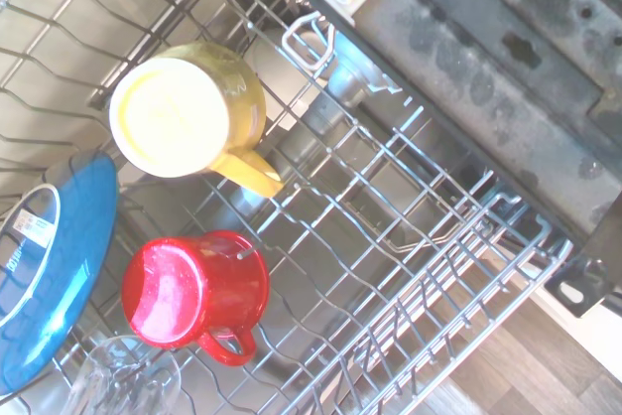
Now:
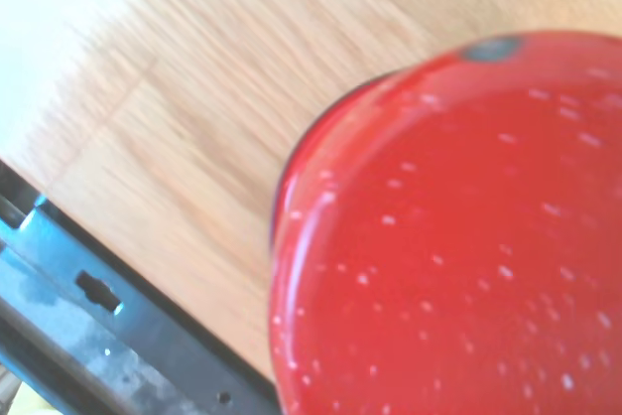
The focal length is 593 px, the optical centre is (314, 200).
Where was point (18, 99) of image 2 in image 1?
out of view
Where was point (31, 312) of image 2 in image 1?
out of view
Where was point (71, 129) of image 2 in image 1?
out of view
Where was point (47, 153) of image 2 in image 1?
out of view
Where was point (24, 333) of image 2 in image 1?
out of view
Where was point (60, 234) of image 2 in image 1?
out of view
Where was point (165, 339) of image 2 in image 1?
out of view
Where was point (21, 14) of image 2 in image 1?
out of view
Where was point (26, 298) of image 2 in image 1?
out of view
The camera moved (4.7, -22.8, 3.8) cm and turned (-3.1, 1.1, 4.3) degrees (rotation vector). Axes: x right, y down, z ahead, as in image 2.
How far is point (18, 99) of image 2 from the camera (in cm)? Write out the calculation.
Same point in image 1: out of view, so can't triangulate
Depth ≈ 16.0 cm
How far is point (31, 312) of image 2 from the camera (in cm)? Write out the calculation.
Same point in image 1: out of view, so can't triangulate
Depth ≈ 24.4 cm
